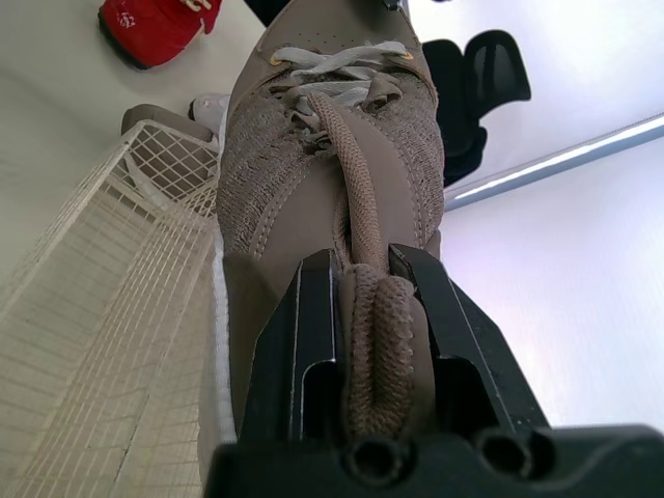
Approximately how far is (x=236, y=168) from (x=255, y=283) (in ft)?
0.162

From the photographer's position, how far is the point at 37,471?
0.865 feet

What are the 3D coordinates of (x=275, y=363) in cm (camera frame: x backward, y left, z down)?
(-6.3, 0.9, 1.8)

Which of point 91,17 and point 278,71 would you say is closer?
point 278,71

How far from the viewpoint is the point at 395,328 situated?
6.6 centimetres

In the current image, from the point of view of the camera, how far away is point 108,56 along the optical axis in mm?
401

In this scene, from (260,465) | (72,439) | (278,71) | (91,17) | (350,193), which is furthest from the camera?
(91,17)

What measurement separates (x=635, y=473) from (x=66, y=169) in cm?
39.9

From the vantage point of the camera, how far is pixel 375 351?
67 millimetres

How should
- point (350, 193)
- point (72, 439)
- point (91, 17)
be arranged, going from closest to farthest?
point (350, 193) → point (72, 439) → point (91, 17)

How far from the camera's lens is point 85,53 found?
382 millimetres

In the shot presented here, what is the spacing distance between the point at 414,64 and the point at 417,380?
5.56 inches

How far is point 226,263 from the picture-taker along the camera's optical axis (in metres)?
0.113

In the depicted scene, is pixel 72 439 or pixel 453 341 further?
pixel 72 439

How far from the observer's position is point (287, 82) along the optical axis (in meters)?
0.158

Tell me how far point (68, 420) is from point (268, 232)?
0.278m

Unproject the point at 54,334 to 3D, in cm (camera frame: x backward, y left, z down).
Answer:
(-29.4, 20.5, 6.3)

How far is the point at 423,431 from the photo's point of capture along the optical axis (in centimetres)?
6.3

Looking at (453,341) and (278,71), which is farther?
(278,71)

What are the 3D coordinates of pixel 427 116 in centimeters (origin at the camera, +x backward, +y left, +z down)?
(-14.9, -3.5, -4.9)

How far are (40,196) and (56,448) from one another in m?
0.187

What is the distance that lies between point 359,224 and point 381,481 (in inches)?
2.33

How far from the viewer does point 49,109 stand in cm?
33.8
